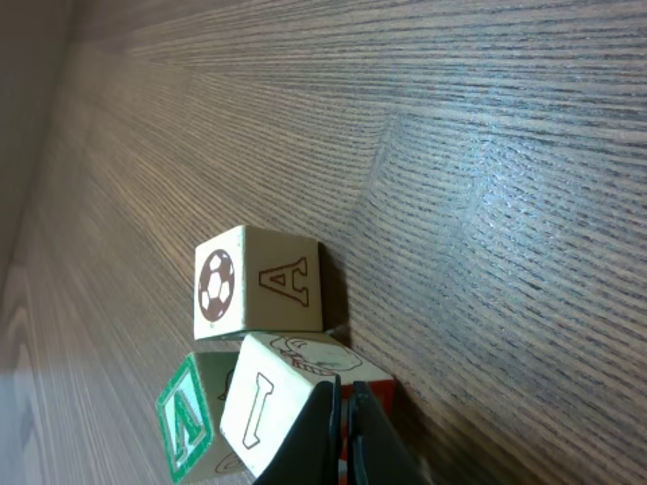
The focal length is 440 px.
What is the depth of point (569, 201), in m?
0.09
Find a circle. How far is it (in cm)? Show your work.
Position in the image: (217, 270)
Opposite edges: (216, 249), (216, 319)
Size in pixels = 319 - 249 = 70 px
Physical size ≈ 2.1 cm
Depth = focal length · physical size / size in pixels = 440 · 2.1 / 70 = 13.2 cm
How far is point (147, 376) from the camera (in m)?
0.23
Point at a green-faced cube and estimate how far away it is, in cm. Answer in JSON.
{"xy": [202, 458], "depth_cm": 12.3}
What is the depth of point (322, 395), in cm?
8.3
